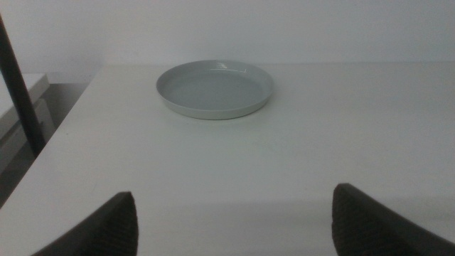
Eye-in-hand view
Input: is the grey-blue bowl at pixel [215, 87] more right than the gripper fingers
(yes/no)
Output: No.
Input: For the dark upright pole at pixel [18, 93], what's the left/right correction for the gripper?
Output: Around 24.4 cm to the left.
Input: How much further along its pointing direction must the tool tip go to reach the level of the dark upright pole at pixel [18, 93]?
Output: The dark upright pole at pixel [18, 93]: 26.1 cm.
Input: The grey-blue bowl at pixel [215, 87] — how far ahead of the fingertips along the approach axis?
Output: Approximately 41.7 cm.
